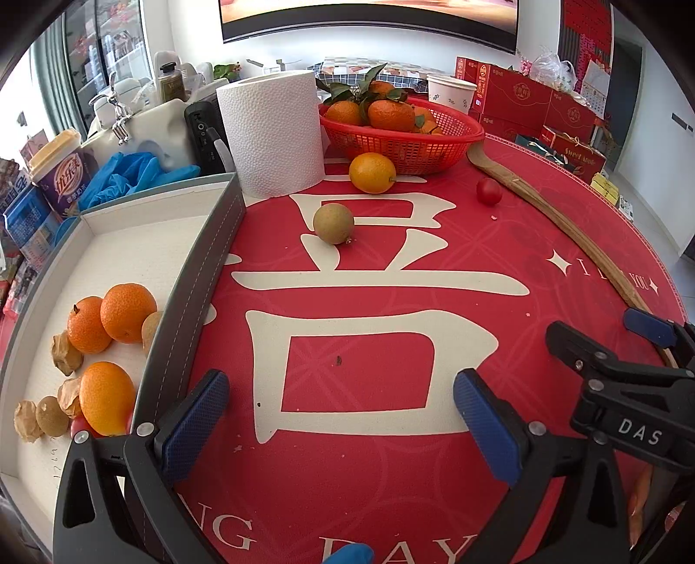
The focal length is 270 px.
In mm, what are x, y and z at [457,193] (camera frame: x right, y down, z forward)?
(101, -89, 204)

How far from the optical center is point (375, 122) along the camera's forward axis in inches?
7.41

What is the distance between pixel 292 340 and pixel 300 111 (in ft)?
0.522

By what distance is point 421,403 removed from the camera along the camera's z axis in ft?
0.353

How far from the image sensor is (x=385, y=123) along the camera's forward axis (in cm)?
18.4

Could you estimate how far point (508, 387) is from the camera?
10.7cm

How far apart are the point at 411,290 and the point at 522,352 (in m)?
0.073

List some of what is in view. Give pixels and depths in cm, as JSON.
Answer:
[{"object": "brown kiwi", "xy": [333, 224], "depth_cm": 15.0}, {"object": "small red fruit", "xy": [489, 191], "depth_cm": 18.5}, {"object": "paper towel roll", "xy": [272, 135], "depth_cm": 16.3}, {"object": "grey-edged white tray", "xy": [204, 269], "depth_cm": 13.2}]

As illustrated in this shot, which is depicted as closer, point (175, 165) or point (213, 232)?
point (213, 232)

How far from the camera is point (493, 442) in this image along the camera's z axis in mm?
68

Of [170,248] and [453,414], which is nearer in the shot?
[453,414]

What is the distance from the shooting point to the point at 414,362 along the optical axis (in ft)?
0.391

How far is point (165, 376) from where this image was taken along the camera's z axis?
0.093m

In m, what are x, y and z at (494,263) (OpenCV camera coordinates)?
(0.102, -0.022, 0.155)

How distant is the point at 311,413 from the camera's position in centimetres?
10.7

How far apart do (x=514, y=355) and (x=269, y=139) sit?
0.210 meters

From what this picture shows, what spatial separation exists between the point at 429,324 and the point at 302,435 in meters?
0.082

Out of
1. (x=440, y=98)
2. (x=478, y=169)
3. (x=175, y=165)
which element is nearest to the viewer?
(x=175, y=165)
